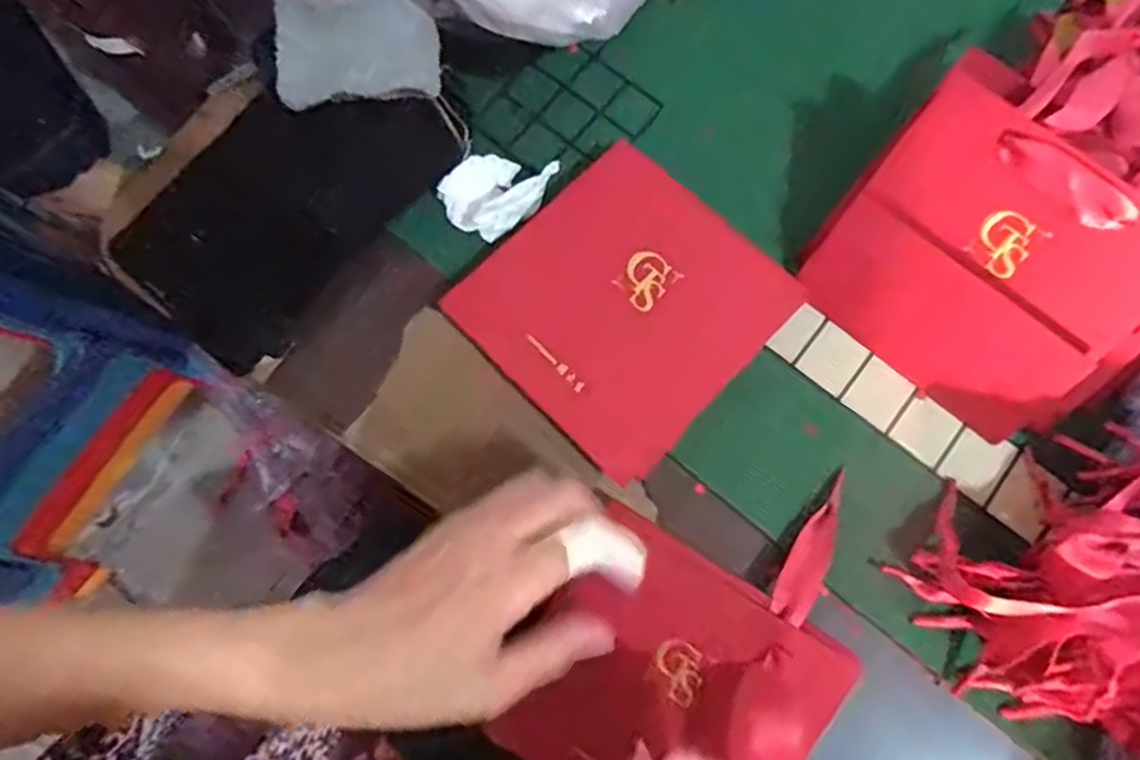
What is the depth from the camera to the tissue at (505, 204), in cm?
42.0
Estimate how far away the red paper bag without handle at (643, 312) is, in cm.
39.5
